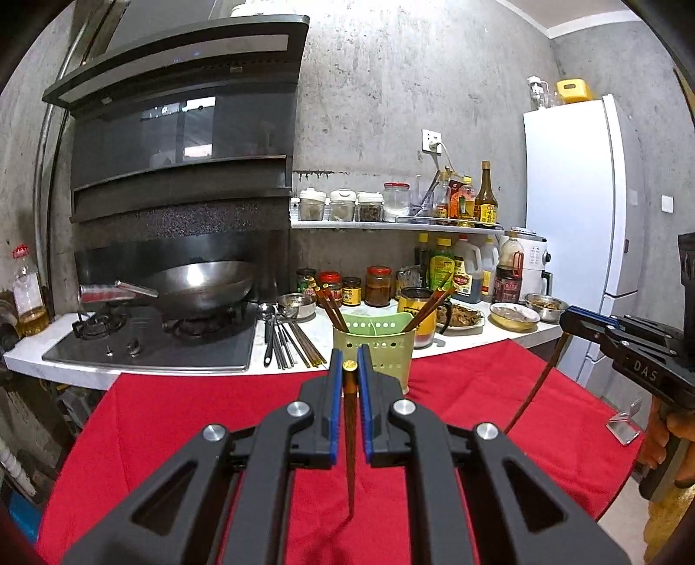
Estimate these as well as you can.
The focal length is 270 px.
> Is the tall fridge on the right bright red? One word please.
No
> please estimate depth for the red-clothed table @ (174, 417)
344 mm
> Please compute the straight-line distance between the spot at pixel (312, 198) and the red-clothed table @ (174, 417).
652 mm
> camera to the spot at pixel (547, 147) distance pls
820 mm
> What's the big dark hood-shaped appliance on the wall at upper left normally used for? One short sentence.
It pulls smoke, steam and cooking smells out of the kitchen.
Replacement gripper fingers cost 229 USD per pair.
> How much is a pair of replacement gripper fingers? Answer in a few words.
229 USD per pair
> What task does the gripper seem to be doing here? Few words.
Picking up or placing chopsticks
